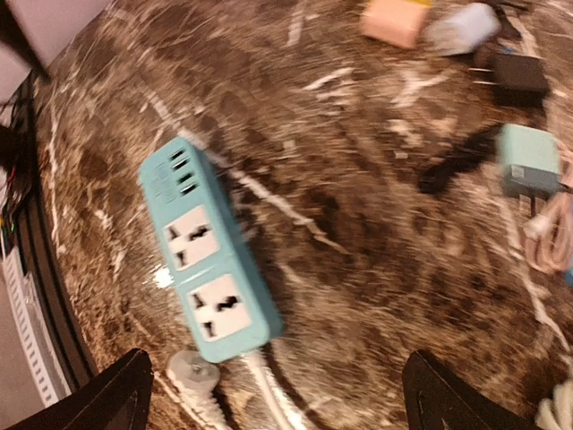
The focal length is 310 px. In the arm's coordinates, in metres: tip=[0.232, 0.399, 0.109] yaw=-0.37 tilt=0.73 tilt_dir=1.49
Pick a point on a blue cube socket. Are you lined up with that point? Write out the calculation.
Blue cube socket: at (234, 317)
Spot straight below the gripper: (318, 333)
Gap right in the image ≈ -0.046 m
Gap up in the image ≈ 0.012 m
Image right, in the arm's axes = (cos(yaw), sin(yaw)) = (cos(-0.37), sin(-0.37)) = (0.932, -0.362)
Image up, in the arm's axes = (-sin(yaw), cos(yaw)) = (0.362, 0.932)
Move = gap right · image right + gap up · image up = -0.046 · (0.932, -0.362) + 0.012 · (0.362, 0.932) = (-0.039, 0.028) m
New position = tip + move = (0.232, 0.399) + (-0.039, 0.028) = (0.193, 0.427) m
Distance to move = √((-0.039)² + 0.028²) = 0.048 m
Lined up (within 0.02 m)? 0.048 ≥ 0.02, so no
